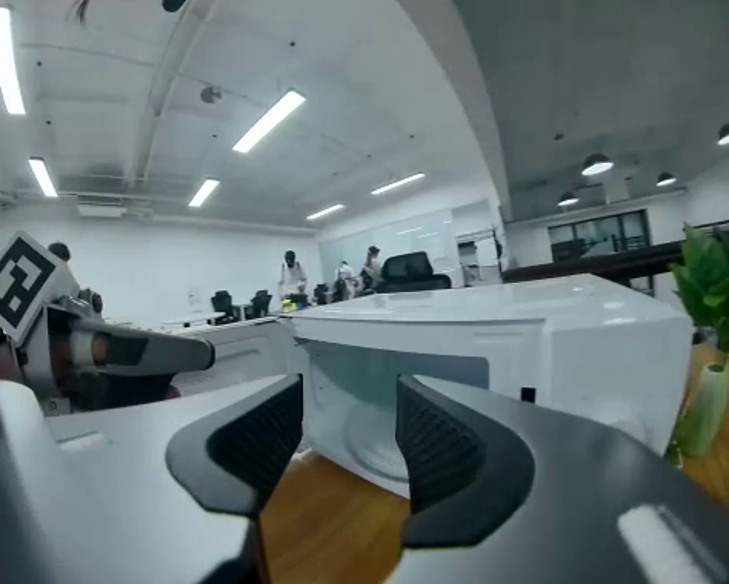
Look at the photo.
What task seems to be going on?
A gripper seems to be reaching toward an open microwave, perhaps to put something in or to take hold of its door.

How far is the pale round turntable plate at <380, 441> from where the picture was taken, in m? Format: JSON
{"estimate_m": 0.34}

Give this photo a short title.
Gripper at an open microwave

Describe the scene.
Two dark, ridged gripper fingers point at an open white microwave on a wooden surface, with another gripper-like device carrying a black-and-white marker at the left. A green plant and a pale green vegetable-like object are on the right. Behind is a bright office with desks, black chairs, a few people and long ceiling lights.

